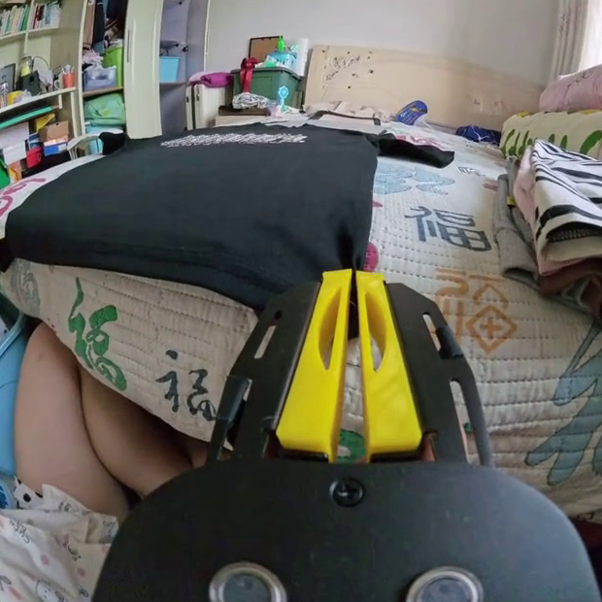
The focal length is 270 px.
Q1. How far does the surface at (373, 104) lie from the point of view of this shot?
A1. 2601 mm

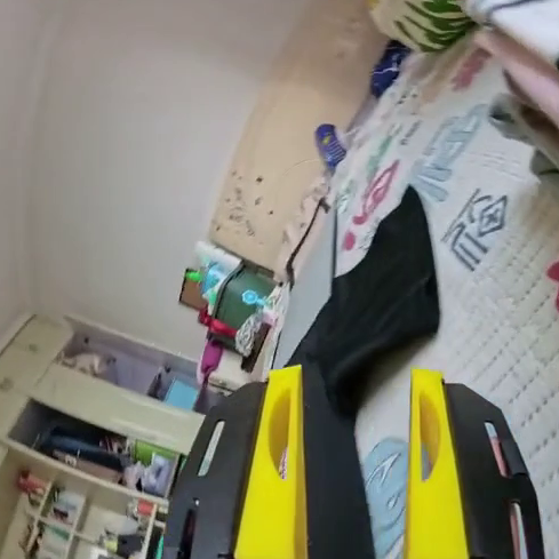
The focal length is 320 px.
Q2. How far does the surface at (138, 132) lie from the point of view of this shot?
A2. 3029 mm

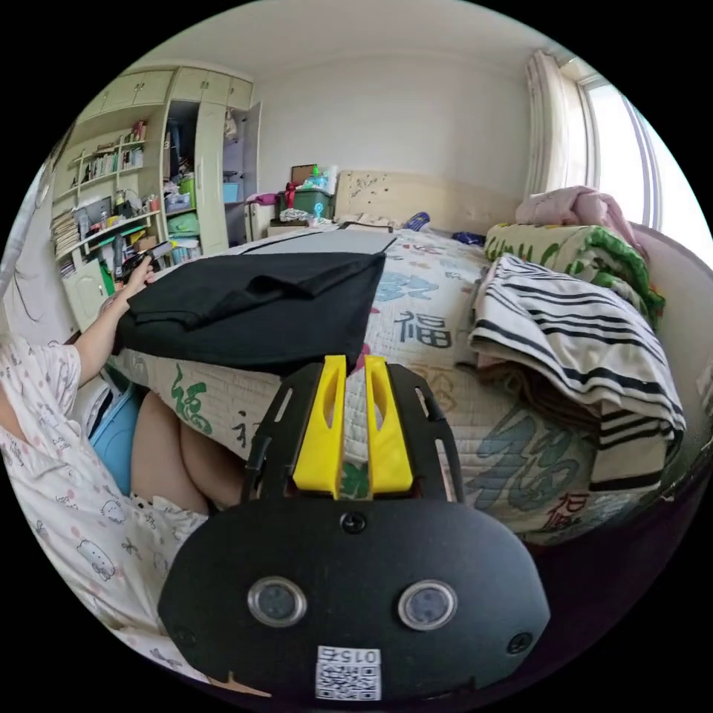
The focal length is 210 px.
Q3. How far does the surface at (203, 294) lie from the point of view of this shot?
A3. 417 mm

